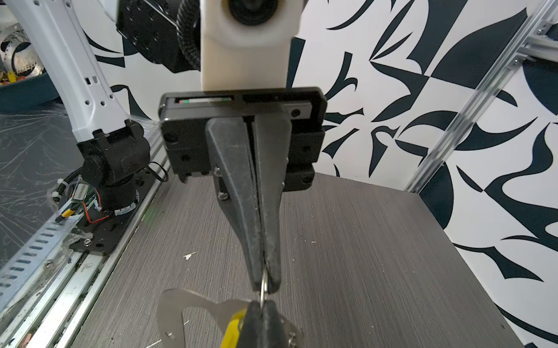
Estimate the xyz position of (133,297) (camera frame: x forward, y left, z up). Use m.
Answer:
(0.320, 0.207, -0.164)

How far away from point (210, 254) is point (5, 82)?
68.6 cm

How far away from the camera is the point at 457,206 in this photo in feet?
2.191

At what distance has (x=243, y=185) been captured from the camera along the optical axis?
0.115m

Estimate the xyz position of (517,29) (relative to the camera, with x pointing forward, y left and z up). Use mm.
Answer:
(580, -531, 304)

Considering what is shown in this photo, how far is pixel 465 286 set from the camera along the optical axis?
522 mm

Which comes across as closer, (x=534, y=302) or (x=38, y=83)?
(x=534, y=302)

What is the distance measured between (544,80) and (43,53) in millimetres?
889

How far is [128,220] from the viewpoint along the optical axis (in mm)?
400

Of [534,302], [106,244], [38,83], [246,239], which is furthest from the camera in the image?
[38,83]

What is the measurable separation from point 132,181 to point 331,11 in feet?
1.752

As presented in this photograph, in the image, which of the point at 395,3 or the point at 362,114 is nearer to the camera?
the point at 395,3

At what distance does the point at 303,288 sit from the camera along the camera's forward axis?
40.9 centimetres

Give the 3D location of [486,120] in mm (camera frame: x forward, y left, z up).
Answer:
(641, -520, 125)

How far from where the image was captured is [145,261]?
0.362 metres

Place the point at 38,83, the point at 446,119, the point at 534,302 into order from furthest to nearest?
1. the point at 446,119
2. the point at 38,83
3. the point at 534,302

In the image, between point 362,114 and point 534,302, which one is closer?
point 534,302

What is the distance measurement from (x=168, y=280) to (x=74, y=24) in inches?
13.92

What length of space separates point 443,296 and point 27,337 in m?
0.657

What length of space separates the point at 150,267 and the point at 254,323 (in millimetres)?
353

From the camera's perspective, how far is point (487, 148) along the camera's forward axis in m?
0.628

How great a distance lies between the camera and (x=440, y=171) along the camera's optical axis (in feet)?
2.447

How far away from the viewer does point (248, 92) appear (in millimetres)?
139
